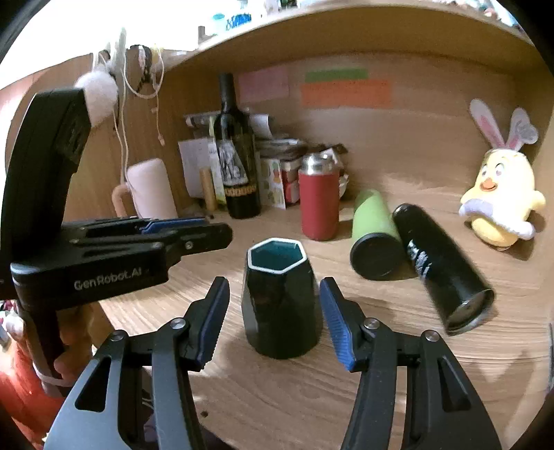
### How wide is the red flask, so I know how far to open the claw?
6.0 centimetres

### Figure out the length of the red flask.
13.5 centimetres

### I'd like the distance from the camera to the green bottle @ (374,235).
21.3 centimetres

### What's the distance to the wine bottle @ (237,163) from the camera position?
37.9 centimetres

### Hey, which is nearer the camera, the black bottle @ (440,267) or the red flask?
The black bottle

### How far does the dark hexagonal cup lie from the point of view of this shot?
14.1 centimetres

